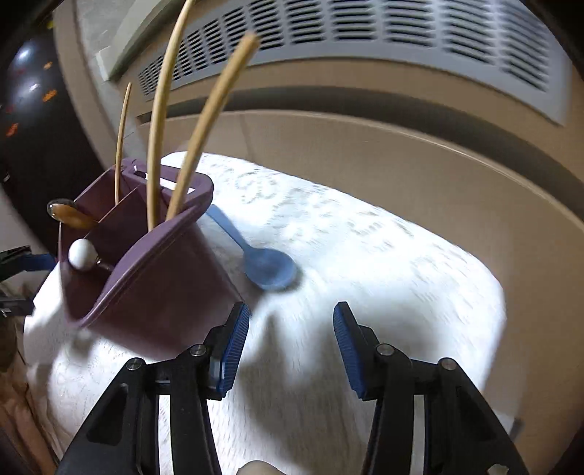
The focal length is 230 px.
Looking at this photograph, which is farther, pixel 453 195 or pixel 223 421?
pixel 453 195

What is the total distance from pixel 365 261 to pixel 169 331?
142 millimetres

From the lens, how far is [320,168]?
0.210 m

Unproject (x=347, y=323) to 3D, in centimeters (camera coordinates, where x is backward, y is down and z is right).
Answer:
(-9.7, 3.5, 2.6)

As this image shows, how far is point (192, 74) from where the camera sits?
205 mm

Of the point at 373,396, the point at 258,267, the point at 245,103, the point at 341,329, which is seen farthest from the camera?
the point at 245,103

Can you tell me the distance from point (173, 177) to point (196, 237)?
42 millimetres

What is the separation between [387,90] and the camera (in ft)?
0.377

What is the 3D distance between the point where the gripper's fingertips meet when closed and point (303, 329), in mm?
27

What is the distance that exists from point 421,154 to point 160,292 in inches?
7.19

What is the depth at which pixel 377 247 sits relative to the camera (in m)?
0.171

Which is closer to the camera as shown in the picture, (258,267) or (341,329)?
(341,329)

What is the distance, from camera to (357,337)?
87 millimetres

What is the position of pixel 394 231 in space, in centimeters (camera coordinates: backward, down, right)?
(-17.5, -1.3, 8.7)

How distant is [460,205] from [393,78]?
4.15 inches

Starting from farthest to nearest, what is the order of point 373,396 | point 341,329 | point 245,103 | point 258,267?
point 245,103 → point 258,267 → point 341,329 → point 373,396

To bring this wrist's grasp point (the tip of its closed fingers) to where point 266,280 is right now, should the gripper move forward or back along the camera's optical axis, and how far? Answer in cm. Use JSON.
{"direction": "forward", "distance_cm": 3.6}

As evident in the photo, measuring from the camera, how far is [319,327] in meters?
0.145

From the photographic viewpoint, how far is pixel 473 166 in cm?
10.9

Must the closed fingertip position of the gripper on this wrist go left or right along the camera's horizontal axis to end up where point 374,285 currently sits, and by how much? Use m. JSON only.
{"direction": "right", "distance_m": 0.060}

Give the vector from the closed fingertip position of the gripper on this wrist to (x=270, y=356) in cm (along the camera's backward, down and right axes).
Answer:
(-0.8, 3.6, -1.5)

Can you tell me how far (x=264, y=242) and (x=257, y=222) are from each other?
0.028m

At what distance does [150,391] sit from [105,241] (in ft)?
0.403

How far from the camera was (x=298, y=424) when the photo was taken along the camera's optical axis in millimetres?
106

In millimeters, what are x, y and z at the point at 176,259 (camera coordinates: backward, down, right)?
(-87, 5, -49)

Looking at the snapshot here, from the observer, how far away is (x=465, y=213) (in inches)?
5.34

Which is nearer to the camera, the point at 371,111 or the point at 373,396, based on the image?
the point at 373,396
